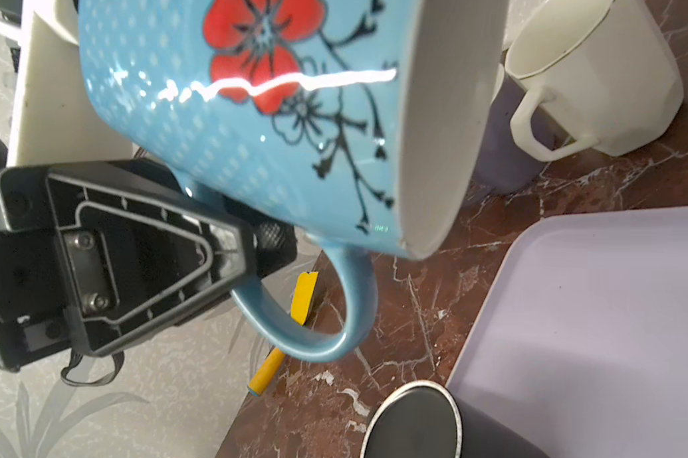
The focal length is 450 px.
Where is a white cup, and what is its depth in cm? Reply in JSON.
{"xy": [593, 60], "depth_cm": 29.2}
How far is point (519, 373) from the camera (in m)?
0.337
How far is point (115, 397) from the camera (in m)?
0.749
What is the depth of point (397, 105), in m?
0.074
